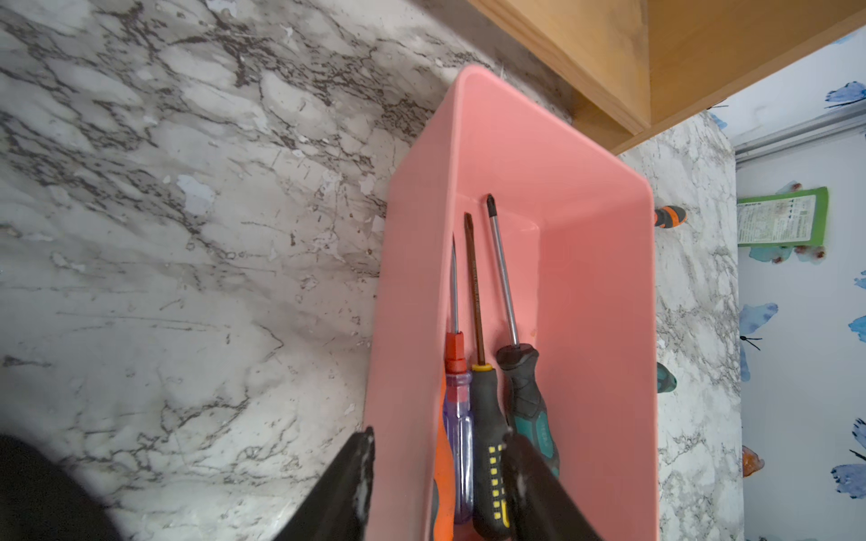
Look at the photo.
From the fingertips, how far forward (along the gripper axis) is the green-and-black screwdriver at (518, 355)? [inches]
3.5 inches
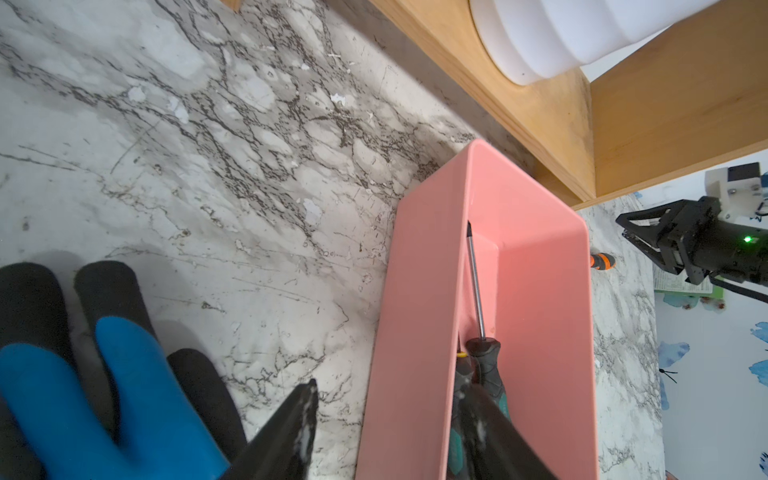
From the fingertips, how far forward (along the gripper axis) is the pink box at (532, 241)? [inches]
6.6 inches
